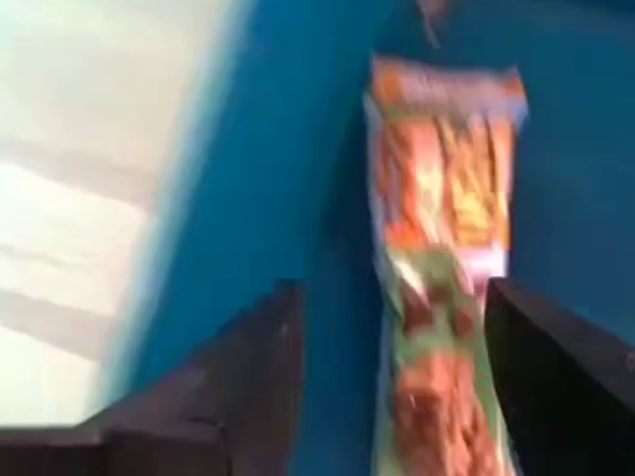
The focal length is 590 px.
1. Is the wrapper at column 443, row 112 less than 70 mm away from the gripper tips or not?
yep
